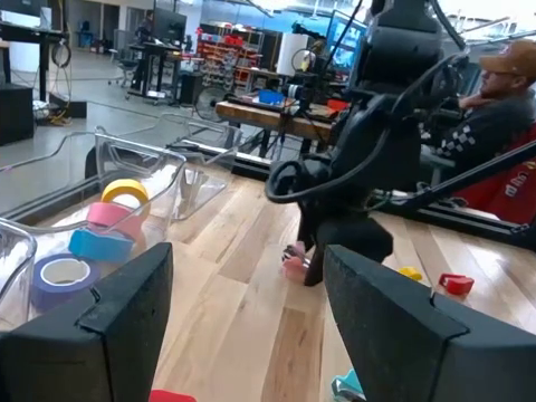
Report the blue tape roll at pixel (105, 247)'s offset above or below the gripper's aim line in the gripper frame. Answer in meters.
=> The gripper's vertical error to the blue tape roll at pixel (105, 247), expressed in its own frame, is 0.111 meters down.
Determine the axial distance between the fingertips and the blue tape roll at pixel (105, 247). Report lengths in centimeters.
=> Close to 23.2 centimeters.
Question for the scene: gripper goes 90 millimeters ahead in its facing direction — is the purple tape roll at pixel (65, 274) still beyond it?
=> yes
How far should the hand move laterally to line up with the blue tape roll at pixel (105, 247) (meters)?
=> 0.125 meters left, approximately.
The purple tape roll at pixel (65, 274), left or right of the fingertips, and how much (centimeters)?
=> For the purple tape roll at pixel (65, 274): 15.2 centimeters left.
